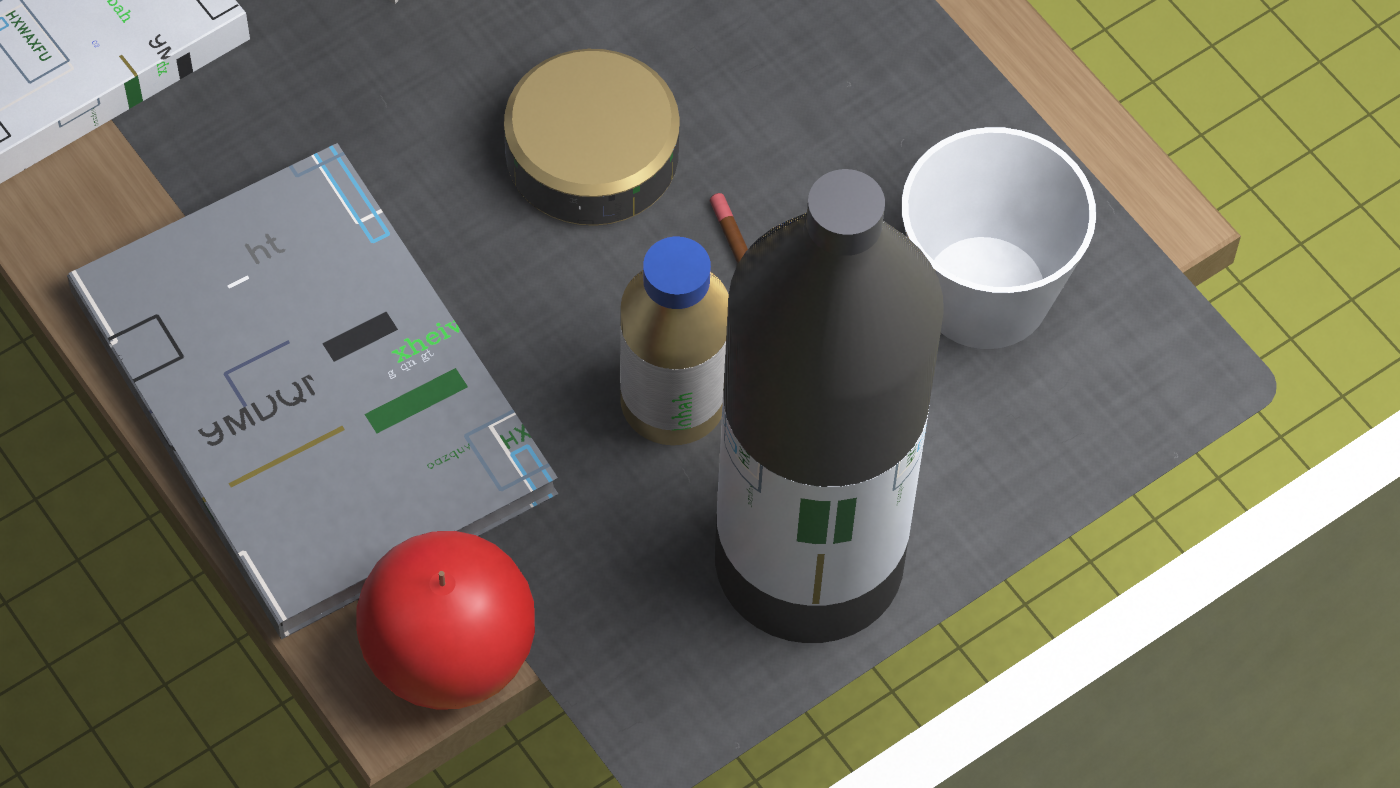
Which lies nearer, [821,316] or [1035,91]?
[821,316]

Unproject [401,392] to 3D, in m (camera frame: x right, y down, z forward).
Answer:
(-0.140, -0.001, 1.722)

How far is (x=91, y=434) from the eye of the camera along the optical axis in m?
2.528

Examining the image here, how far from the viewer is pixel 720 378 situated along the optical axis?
1.698 m

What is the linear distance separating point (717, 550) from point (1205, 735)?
33.8 centimetres

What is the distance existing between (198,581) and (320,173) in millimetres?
750

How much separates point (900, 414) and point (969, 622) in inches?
38.45

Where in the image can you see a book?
[309, 385]

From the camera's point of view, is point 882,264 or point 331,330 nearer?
point 882,264

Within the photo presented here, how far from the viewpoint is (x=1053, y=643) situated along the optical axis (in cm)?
126.0

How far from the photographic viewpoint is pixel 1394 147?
266.3 cm

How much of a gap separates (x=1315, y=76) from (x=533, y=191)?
1.067 m

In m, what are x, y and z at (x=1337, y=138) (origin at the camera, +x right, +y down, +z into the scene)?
(0.462, -0.185, 2.666)

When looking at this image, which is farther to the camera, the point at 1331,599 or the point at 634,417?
the point at 634,417

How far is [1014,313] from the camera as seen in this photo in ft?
5.626

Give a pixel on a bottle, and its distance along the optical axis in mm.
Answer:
(673, 344), 1652 mm

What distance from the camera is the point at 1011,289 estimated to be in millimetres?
1687

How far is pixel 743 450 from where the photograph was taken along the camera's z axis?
61.25 inches

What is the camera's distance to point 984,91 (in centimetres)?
183.0
